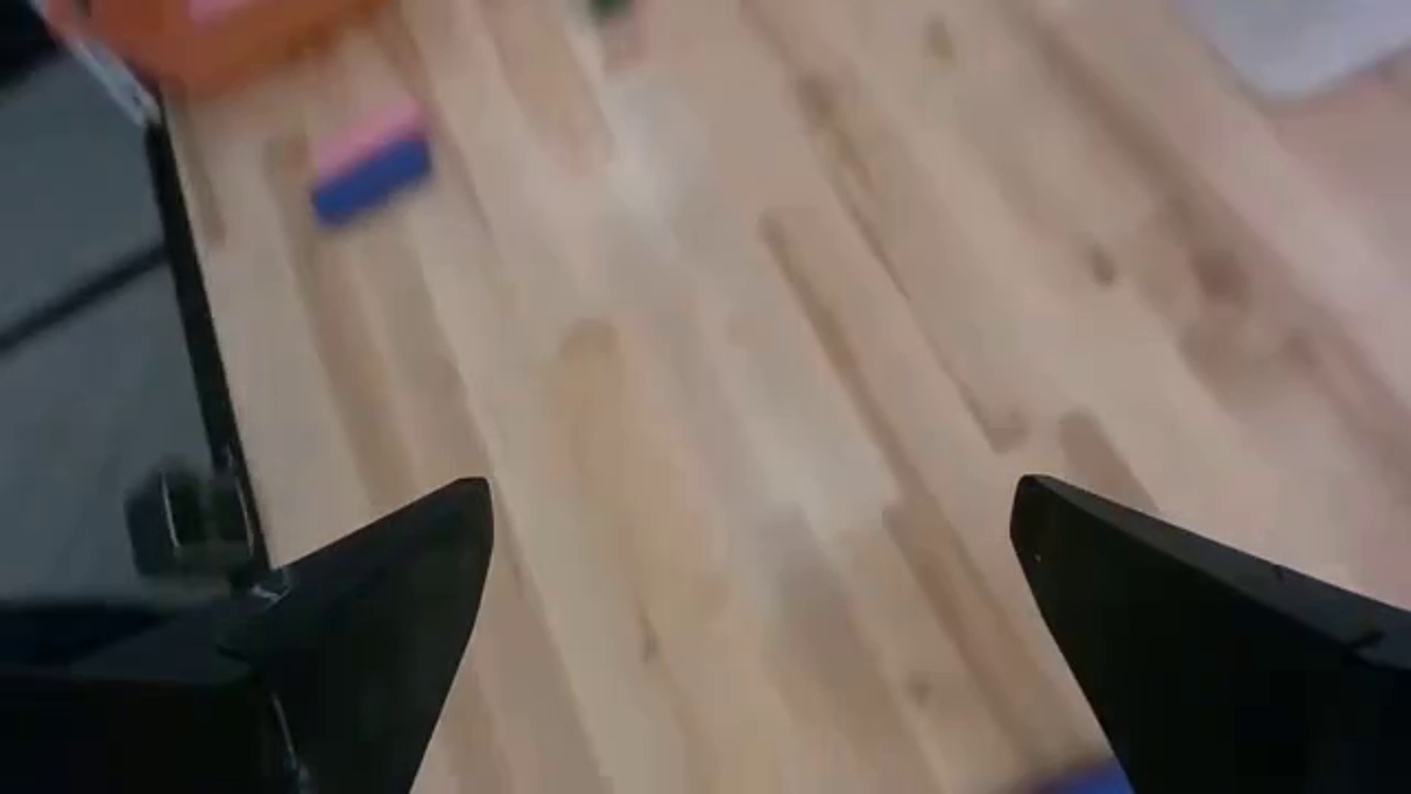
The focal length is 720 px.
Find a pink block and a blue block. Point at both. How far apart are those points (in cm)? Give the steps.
Pink block: pixel (393, 124), depth ≈ 42.6 cm
Blue block: pixel (393, 168), depth ≈ 41.9 cm
Difference in the image plane ≈ 2.9 cm
Depth difference = 42.6 − 41.9 = 0.7 cm
Straight-line distance = √(difference in the image plane² + depth difference²) = √(2.9² + 0.7²) = 3.0 cm
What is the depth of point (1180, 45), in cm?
33.5
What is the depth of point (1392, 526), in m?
0.27
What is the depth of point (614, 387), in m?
0.36
